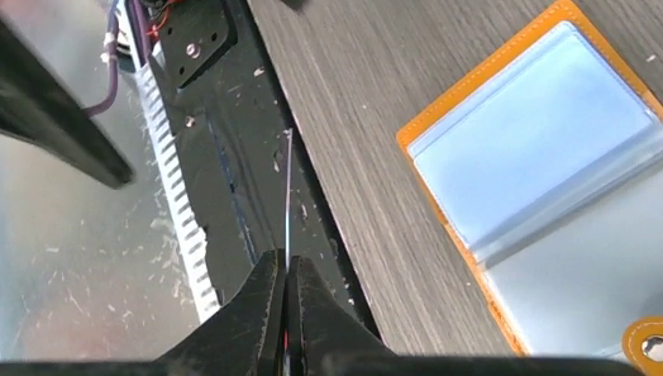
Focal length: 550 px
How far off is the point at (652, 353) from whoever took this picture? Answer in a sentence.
Relative to the camera, the point at (652, 353) sits at a depth of 7.8 in.
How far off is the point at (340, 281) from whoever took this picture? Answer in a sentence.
Relative to the camera, the point at (340, 281) sits at a depth of 12.4 in.
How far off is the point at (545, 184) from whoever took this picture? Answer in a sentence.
Relative to the camera, the point at (545, 184) sits at a depth of 9.6 in.
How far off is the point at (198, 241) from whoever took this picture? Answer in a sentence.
Relative to the camera, the point at (198, 241) sits at a depth of 15.4 in.
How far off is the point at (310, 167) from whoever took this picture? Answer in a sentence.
Relative to the camera, the point at (310, 167) sits at a depth of 13.4 in.
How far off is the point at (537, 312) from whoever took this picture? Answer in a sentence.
Relative to the camera, the point at (537, 312) sits at a depth of 9.4 in.
